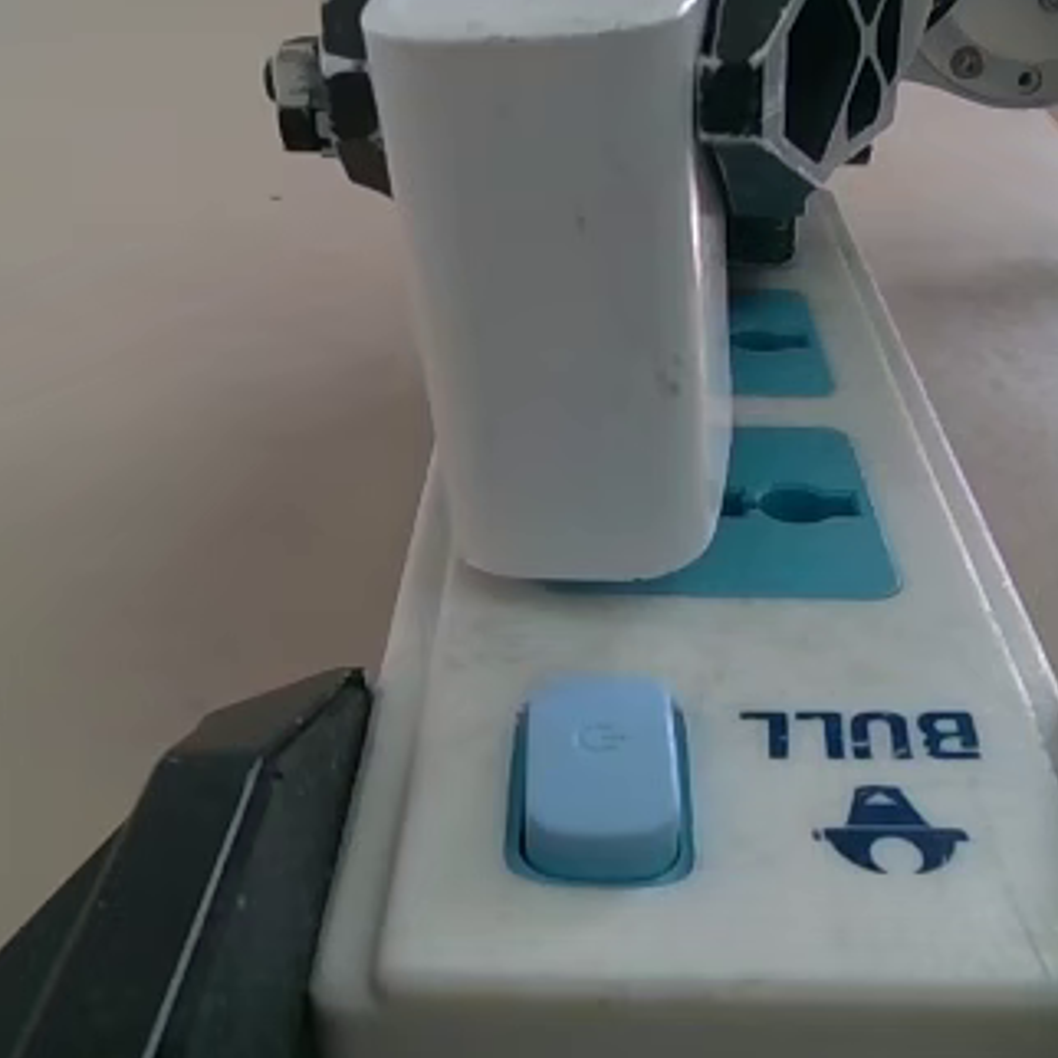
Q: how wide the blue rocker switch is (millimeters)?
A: 12
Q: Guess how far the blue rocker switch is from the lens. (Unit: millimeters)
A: 91
